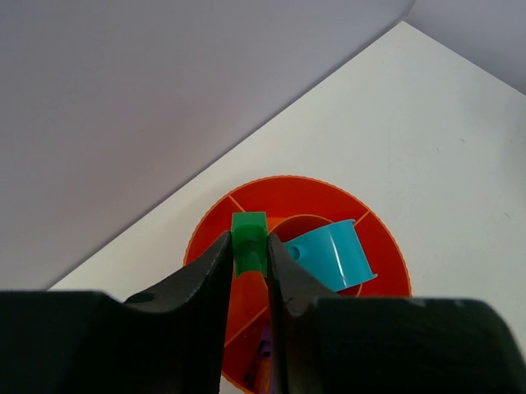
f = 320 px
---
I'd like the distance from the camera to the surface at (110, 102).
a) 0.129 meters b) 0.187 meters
b) 0.187 meters
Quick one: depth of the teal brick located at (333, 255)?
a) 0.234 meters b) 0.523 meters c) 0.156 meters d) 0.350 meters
c) 0.156 meters
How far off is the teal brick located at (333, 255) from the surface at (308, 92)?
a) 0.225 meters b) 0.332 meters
b) 0.332 meters
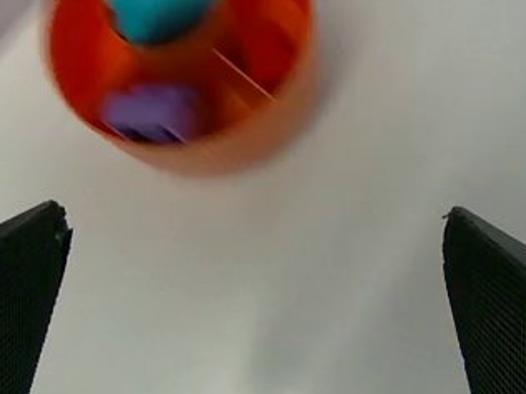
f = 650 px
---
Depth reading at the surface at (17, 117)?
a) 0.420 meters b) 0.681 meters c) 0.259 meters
a) 0.420 meters
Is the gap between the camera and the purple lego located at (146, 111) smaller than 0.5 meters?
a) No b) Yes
b) Yes
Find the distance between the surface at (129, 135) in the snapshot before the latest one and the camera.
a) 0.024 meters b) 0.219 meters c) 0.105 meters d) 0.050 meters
b) 0.219 meters
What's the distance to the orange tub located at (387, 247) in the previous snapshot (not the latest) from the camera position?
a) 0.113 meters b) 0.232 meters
b) 0.232 meters
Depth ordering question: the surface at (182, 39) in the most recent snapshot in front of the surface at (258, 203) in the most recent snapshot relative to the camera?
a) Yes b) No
a) Yes
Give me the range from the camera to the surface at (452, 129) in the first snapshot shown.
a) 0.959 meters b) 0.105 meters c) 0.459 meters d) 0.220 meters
c) 0.459 meters
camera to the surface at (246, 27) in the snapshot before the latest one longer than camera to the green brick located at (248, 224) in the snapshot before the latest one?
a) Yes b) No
a) Yes
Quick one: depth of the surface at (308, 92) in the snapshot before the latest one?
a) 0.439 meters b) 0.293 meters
a) 0.439 meters
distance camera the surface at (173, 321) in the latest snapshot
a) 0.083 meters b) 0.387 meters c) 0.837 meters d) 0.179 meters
b) 0.387 meters
